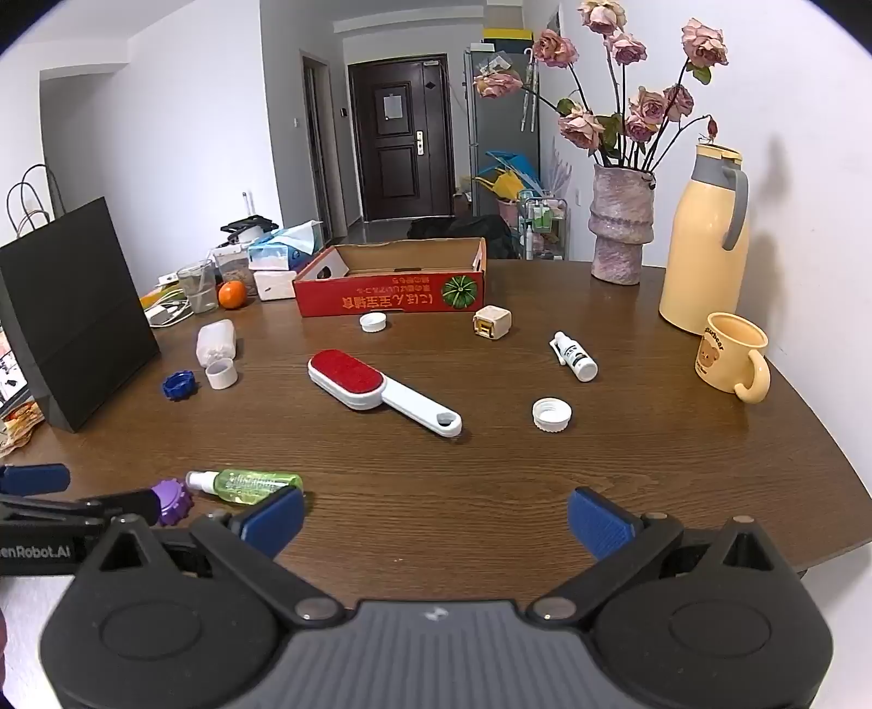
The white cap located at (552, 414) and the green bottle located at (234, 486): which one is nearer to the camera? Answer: green bottle
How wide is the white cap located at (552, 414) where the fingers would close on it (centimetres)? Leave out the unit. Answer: 4.1
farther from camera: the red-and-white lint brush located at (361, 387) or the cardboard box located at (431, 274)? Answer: cardboard box
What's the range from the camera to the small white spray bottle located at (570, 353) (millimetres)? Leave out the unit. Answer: 495
